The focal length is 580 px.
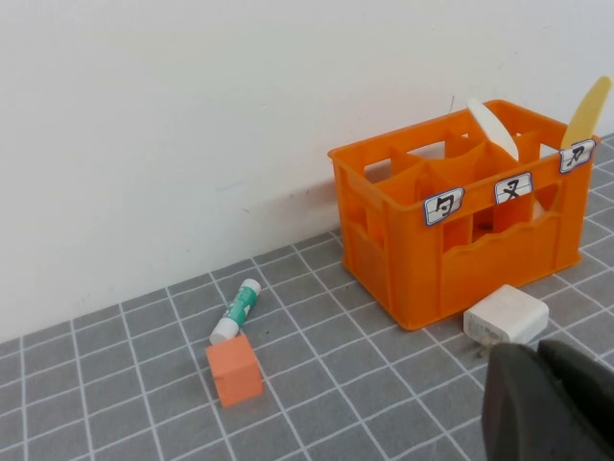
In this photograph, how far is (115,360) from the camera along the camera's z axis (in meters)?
0.54

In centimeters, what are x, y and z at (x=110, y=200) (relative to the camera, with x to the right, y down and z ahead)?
(-18.8, -3.7, 56.8)

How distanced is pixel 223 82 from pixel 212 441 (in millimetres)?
325

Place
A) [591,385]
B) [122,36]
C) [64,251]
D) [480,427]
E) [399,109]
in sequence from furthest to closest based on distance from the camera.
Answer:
[399,109]
[64,251]
[122,36]
[480,427]
[591,385]

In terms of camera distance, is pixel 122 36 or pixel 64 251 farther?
pixel 64 251

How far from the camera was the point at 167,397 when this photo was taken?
49.6 cm

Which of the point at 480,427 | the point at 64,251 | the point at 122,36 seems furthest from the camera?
the point at 64,251

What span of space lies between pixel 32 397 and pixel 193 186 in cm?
24.4

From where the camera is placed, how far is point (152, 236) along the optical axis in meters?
0.60

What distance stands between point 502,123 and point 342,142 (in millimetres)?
174

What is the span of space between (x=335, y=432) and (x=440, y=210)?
7.70 inches

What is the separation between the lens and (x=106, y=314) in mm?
603

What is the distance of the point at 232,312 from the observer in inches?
21.71

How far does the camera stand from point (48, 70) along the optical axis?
0.49 meters

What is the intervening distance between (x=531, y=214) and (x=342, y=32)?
25.5 cm

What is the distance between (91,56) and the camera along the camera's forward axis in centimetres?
50.1

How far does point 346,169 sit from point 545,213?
192mm

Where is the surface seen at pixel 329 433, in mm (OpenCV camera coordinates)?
(20, 150, 446)

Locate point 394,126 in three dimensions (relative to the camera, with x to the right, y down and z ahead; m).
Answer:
(0.104, -0.128, 0.663)

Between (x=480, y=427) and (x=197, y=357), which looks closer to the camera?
(x=480, y=427)

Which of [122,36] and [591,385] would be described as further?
[122,36]

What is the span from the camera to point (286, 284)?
2.007 feet

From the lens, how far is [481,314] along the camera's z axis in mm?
511
